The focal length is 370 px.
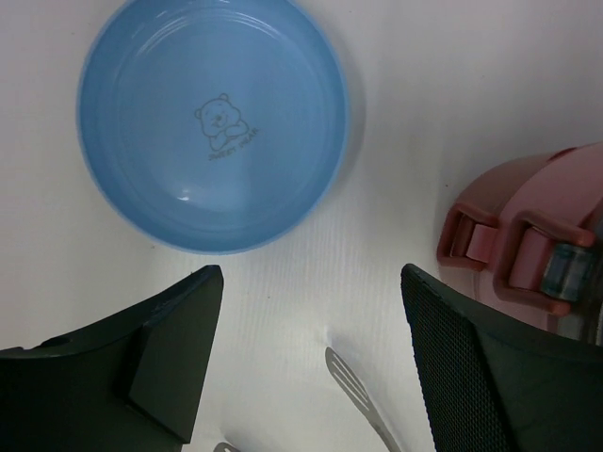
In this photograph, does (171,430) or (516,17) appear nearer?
(171,430)

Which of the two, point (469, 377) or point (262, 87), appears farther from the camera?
point (262, 87)

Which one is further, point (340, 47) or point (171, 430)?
point (340, 47)

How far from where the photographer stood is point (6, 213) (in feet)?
1.001

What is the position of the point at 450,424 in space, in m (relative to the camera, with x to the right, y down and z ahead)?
(0.038, 0.052, 0.095)

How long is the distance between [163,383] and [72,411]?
0.033m

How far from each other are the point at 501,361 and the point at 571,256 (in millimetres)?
73

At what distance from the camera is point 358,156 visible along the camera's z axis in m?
0.287

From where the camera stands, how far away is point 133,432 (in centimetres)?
8.0

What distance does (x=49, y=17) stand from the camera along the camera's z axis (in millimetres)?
287

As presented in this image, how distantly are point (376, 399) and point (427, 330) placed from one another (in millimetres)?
223

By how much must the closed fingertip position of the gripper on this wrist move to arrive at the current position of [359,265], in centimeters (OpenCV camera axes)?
(4.2, 1.2, 14.6)

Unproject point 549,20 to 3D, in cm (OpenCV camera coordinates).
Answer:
(18.0, -15.2, 26.9)

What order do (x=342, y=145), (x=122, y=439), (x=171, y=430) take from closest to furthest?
(x=122, y=439) → (x=171, y=430) → (x=342, y=145)

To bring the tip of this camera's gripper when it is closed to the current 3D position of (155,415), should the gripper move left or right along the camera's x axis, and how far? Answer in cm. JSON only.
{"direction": "left", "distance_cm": 3.8}

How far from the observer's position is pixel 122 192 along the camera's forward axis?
284 mm

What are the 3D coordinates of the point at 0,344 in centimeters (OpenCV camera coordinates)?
(-26.7, 10.3, 31.8)

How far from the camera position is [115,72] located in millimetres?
275

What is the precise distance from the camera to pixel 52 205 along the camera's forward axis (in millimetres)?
303

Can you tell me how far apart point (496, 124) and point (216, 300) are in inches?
9.80

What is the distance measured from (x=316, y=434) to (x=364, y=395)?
2.15 inches

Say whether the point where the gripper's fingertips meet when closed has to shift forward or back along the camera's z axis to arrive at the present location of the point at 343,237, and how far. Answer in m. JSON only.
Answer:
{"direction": "forward", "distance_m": 0.145}

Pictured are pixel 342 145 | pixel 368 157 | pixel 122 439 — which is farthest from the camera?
pixel 368 157

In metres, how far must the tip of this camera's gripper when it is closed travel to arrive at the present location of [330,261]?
0.149

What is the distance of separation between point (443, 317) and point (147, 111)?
10.65 inches

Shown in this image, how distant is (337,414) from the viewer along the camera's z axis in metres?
0.310

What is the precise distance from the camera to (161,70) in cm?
28.0
